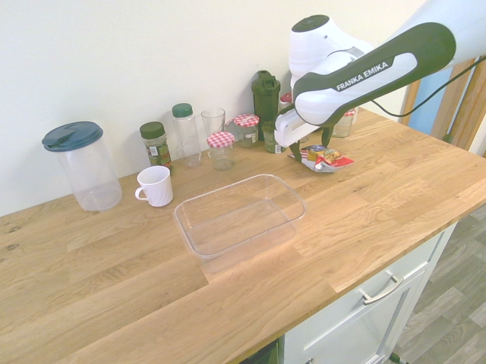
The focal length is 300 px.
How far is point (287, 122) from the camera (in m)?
0.648
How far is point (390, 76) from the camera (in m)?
0.388
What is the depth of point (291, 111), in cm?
65.3
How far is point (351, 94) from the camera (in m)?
0.439
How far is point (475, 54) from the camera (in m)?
0.345
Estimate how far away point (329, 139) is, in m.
0.782
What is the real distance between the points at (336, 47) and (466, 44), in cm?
21.9
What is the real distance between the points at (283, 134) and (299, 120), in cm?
4.7
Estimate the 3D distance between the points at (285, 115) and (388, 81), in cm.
27.6
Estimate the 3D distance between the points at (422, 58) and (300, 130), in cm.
34.4
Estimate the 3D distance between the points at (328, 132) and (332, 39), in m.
0.281
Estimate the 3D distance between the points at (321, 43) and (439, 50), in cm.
22.5
